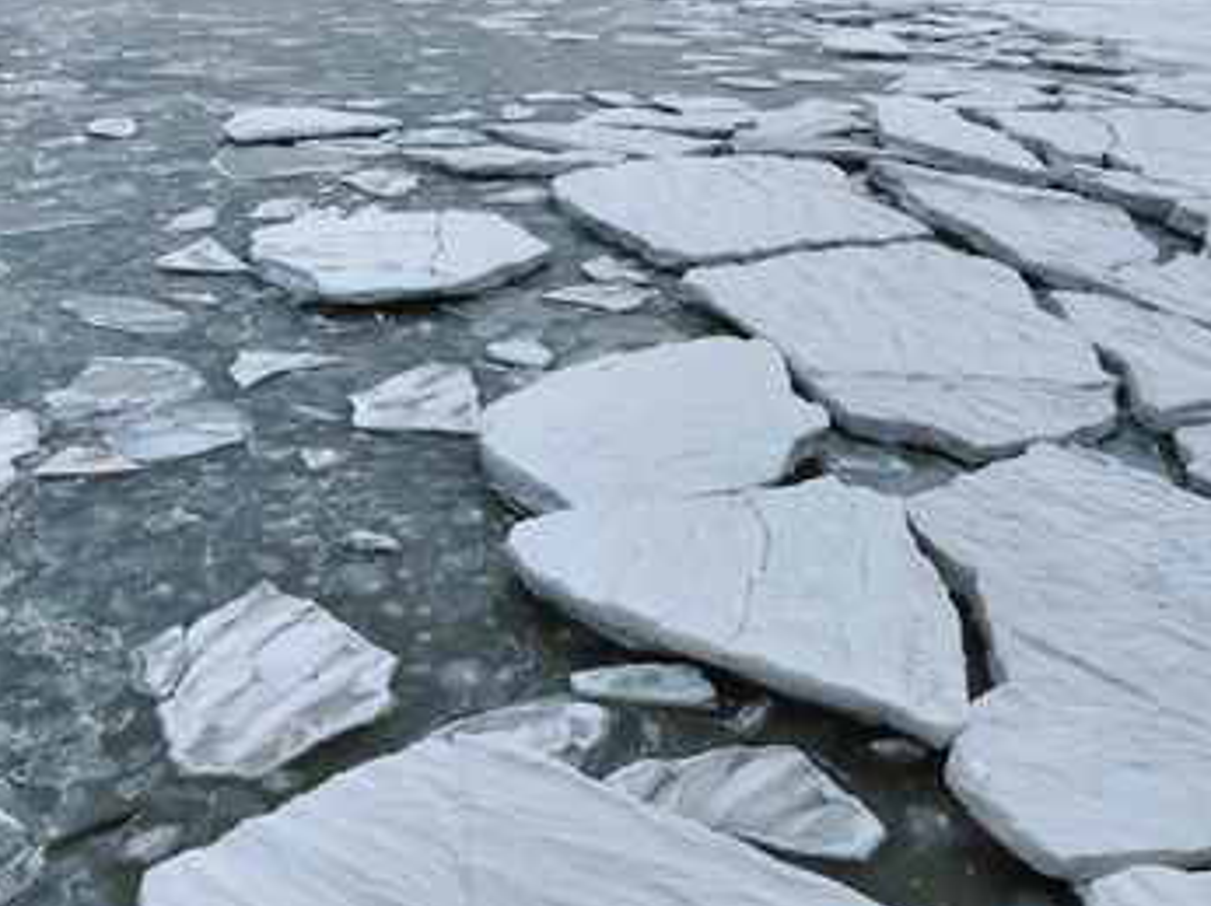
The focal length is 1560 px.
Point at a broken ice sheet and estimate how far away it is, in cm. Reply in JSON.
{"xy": [761, 799], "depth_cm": 460.5}
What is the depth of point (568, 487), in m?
6.21
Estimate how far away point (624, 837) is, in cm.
437.2
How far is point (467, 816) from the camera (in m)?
4.45
